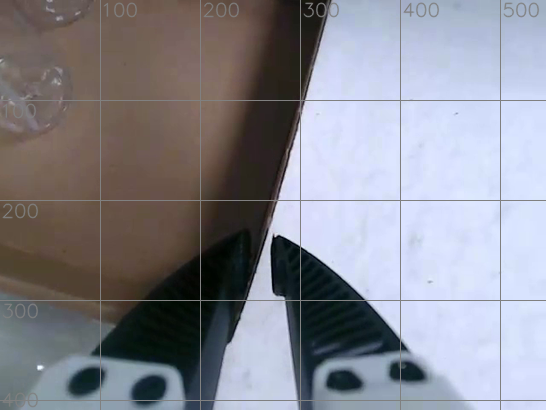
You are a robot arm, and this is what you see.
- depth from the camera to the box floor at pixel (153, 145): 16.3 cm
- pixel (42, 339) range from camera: 15.1 cm
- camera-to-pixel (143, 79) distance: 16.8 cm
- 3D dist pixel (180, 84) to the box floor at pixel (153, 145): 3.0 cm
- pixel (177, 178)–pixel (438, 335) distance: 12.4 cm
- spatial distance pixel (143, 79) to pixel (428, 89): 12.7 cm
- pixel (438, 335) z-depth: 15.4 cm
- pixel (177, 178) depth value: 16.1 cm
